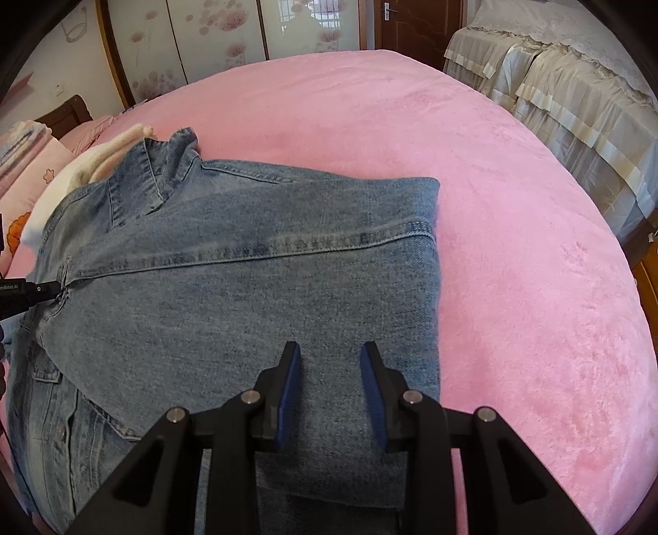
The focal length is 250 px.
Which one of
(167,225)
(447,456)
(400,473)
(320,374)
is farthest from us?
(167,225)

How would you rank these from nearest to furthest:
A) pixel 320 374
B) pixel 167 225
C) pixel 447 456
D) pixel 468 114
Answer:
pixel 447 456 → pixel 320 374 → pixel 167 225 → pixel 468 114

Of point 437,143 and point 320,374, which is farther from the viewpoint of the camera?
point 437,143

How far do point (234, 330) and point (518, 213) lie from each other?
25.0 centimetres

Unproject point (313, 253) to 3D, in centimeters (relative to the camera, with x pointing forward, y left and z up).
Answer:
(15.9, 1.0, 2.0)

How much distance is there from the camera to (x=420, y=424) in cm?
6.3

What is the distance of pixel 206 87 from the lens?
2.229ft

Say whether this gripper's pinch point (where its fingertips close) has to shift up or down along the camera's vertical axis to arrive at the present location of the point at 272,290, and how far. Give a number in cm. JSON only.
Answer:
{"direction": "up", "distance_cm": 3.3}

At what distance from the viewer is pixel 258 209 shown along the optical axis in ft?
0.586

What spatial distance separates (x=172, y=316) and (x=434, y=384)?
16.6cm

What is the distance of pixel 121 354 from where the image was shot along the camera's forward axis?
0.135m

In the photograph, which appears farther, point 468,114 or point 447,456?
point 468,114

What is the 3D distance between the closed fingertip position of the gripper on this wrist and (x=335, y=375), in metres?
0.014

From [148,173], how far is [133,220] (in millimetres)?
101

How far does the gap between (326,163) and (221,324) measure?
17.7 cm

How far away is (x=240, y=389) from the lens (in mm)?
119

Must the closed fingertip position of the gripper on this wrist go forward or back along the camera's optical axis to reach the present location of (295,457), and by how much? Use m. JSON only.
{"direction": "back", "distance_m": 0.032}

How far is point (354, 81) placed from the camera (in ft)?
1.394

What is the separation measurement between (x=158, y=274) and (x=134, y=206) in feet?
0.478

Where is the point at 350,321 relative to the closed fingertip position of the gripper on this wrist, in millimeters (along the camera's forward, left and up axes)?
(2, -10, 17)

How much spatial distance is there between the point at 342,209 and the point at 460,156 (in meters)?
0.171

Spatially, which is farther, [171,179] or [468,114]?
[468,114]

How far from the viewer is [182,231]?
184mm

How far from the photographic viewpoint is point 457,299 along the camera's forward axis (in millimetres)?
142

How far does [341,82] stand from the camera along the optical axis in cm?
42.2

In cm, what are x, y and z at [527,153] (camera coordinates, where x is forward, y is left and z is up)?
(23.9, -28.4, 18.7)

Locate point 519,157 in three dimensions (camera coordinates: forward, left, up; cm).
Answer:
(23.0, -25.0, 16.6)
